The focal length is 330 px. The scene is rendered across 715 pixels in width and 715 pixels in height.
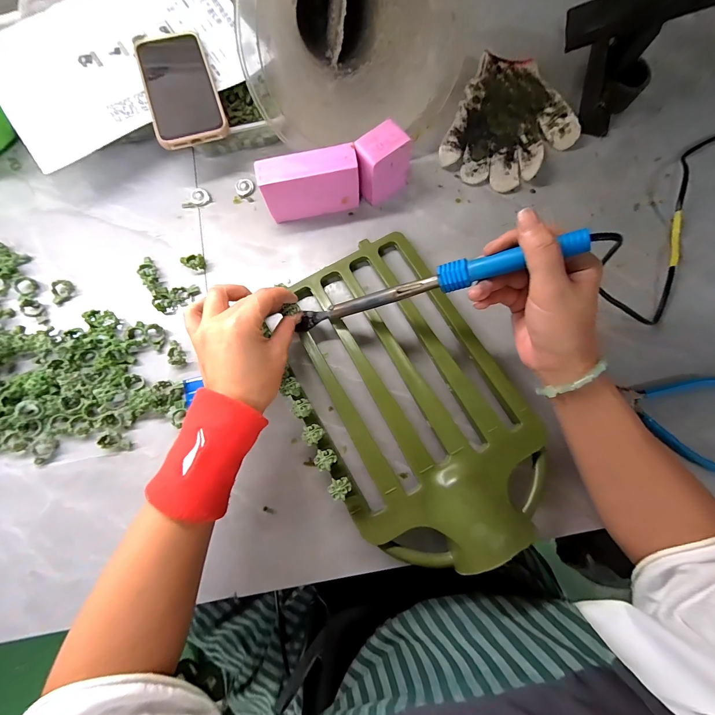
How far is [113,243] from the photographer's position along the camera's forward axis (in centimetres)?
40.9

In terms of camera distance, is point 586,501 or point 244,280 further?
point 244,280

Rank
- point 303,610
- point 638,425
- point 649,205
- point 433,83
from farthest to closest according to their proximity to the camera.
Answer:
point 303,610
point 649,205
point 433,83
point 638,425

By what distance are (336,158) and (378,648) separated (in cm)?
52.2

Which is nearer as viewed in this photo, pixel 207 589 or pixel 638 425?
pixel 638 425

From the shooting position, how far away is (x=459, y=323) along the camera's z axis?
1.140 ft

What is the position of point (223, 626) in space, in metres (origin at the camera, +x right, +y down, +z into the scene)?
(-0.197, 0.395, 0.479)

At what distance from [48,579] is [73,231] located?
40.0 centimetres

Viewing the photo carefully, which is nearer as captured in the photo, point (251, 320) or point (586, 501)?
point (251, 320)

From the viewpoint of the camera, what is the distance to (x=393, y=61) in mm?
383

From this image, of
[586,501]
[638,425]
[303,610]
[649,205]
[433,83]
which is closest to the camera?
[638,425]

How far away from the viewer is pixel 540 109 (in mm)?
427

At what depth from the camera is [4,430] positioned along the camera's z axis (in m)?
0.353

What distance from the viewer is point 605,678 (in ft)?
0.692

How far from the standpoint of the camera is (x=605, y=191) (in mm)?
416

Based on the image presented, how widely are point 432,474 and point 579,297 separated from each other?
190 mm

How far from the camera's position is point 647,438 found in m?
0.269

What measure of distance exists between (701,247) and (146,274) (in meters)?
0.673

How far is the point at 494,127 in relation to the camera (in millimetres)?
427

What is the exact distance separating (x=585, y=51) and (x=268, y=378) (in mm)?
644

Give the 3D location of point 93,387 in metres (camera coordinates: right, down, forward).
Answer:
(-0.292, 0.034, 0.360)

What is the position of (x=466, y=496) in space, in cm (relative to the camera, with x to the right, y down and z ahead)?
(9.7, 12.4, 29.0)

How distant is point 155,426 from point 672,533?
0.500 m
